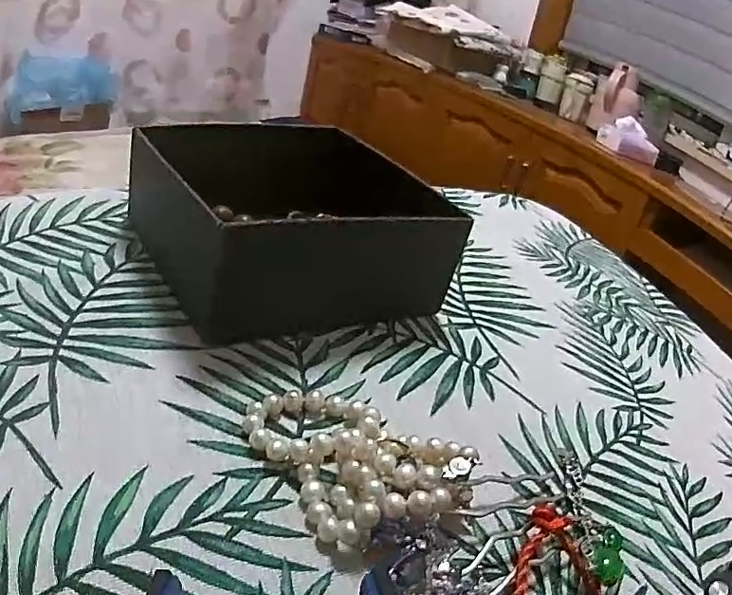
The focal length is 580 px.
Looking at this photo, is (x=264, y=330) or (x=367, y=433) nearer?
(x=367, y=433)

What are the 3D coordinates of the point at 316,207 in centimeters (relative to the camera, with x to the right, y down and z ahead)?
(-2.9, -5.6, 36.0)

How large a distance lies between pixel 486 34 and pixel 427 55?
0.211 metres

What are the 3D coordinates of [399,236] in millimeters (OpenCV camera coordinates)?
(15, -26, 252)

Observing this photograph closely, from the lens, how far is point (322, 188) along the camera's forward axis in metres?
0.357

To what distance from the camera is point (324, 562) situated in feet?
0.526

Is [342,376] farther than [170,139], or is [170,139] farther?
[170,139]

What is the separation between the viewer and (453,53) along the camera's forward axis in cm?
172.8

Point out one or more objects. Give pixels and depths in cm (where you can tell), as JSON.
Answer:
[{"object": "pearl strand", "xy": [351, 474]}, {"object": "black open box", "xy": [294, 241], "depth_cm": 22.2}, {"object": "wooden cabinet", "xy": [512, 146], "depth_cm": 158.2}]

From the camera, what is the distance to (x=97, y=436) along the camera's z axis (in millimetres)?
176

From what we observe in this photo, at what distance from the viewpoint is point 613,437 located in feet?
0.851

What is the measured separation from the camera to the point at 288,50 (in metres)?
2.227

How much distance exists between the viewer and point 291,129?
33.4cm

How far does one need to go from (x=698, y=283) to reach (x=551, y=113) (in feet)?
2.554

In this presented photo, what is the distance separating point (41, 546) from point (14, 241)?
191mm

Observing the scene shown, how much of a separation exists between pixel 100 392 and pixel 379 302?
0.430ft

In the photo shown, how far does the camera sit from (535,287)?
1.228 ft

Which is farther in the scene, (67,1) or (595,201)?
(67,1)
